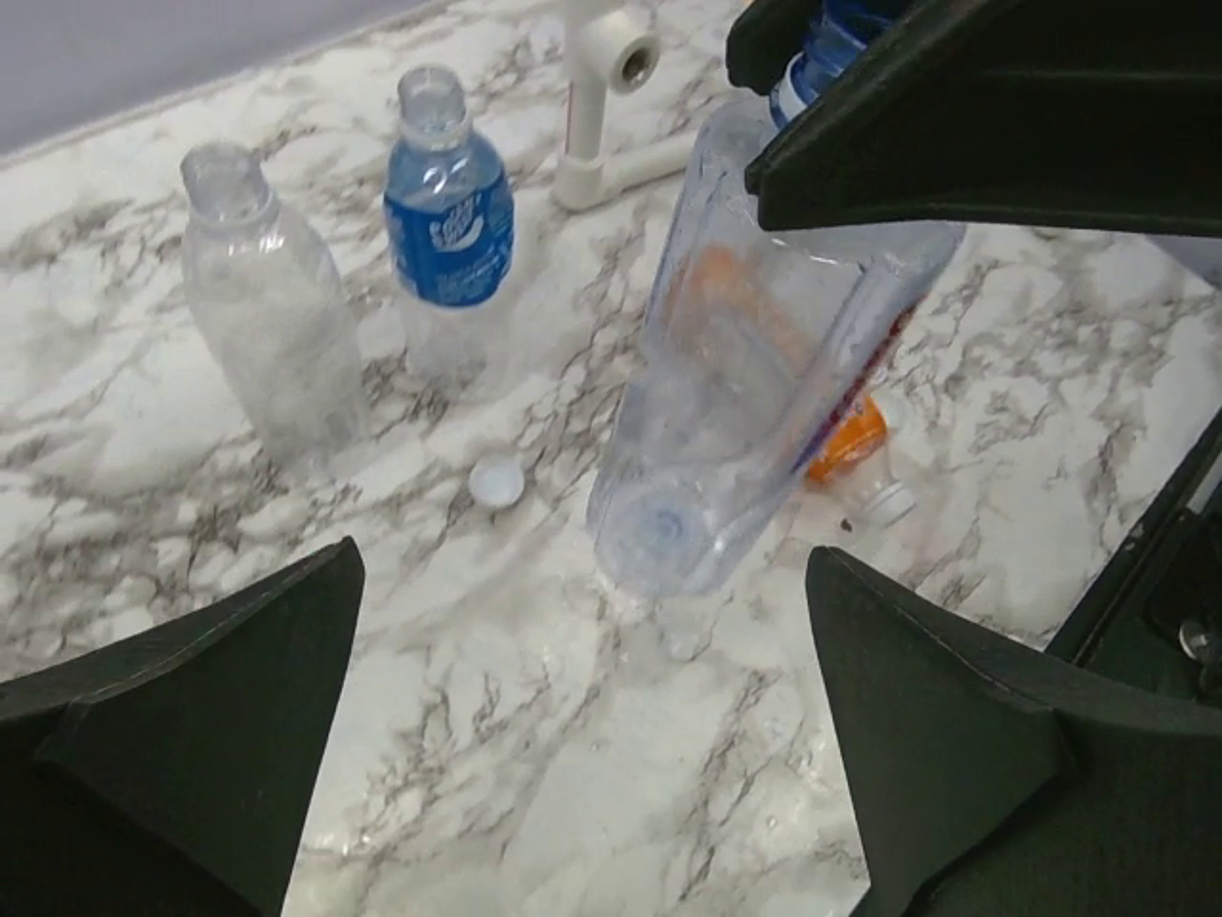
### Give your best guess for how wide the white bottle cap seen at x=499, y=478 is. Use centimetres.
3.4 centimetres.

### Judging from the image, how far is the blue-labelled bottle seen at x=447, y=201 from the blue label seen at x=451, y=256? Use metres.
0.029 metres.

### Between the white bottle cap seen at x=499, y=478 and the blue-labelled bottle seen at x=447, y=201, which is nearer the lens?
The blue-labelled bottle.

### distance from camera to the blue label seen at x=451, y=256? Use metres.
0.362 metres.

